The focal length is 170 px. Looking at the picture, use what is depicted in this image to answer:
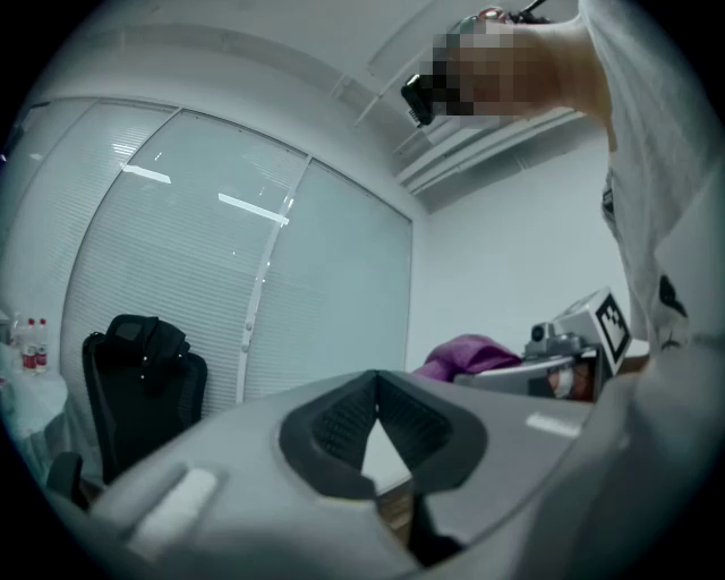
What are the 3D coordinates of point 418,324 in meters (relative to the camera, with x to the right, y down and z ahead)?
(0.425, 0.324, 1.439)

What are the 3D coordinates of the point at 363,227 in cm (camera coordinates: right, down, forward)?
(-5.1, -46.8, 127.8)

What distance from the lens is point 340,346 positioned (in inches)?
40.23

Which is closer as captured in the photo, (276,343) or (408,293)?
(276,343)

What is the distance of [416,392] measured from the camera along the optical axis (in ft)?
0.247

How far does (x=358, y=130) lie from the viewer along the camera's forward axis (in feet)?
4.809

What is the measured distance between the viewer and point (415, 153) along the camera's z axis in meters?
1.731

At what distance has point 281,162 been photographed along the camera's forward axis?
0.946 metres

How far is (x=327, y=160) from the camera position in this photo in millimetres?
1174

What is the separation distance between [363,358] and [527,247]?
4.708 feet

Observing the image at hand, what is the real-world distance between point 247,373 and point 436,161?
2249mm

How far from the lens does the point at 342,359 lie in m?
1.013

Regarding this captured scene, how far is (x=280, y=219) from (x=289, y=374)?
0.891 meters

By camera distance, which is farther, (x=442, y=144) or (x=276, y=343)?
(x=442, y=144)

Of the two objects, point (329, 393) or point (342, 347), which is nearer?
point (329, 393)

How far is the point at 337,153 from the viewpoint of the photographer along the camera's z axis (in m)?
1.244

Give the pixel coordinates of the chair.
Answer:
(138, 378)

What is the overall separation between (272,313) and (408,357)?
1049 mm
